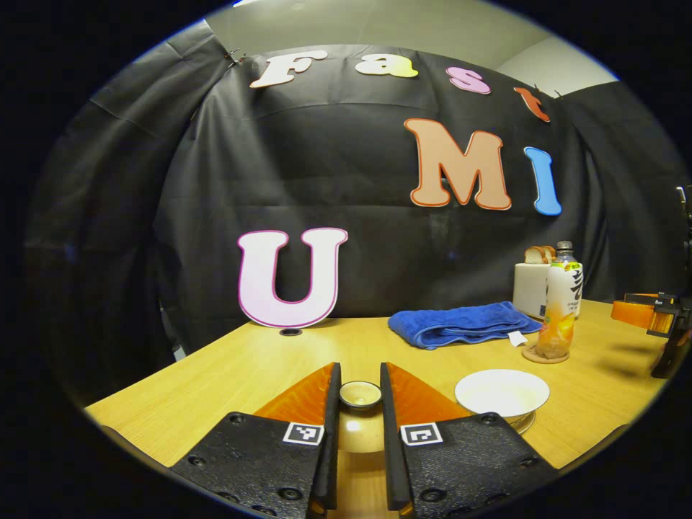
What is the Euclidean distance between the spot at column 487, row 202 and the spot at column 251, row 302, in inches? 27.5 inches.
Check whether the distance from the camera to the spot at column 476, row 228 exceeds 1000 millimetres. No.
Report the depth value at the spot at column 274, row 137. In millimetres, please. 569 millimetres.
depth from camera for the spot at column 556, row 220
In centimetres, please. 53.2 centimetres.
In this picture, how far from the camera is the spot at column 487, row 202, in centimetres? 55.0 centimetres.
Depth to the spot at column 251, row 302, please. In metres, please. 0.516 metres.
